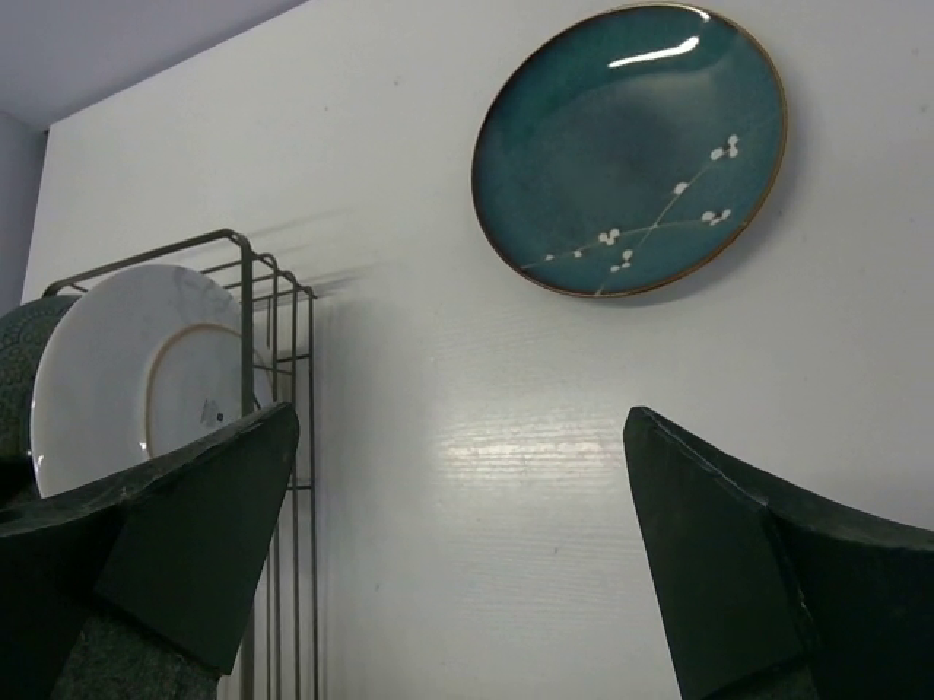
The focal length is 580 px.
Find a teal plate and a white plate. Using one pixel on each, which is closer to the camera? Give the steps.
Teal plate: pixel (631, 146), depth ~ 41.3 cm
White plate: pixel (137, 378), depth ~ 33.6 cm
Depths: 33.6 < 41.3
Answer: white plate
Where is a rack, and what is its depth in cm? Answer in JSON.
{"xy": [273, 645], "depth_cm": 45.7}
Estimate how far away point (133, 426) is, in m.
0.329
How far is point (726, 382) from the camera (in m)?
0.359
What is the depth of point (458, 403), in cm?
43.4
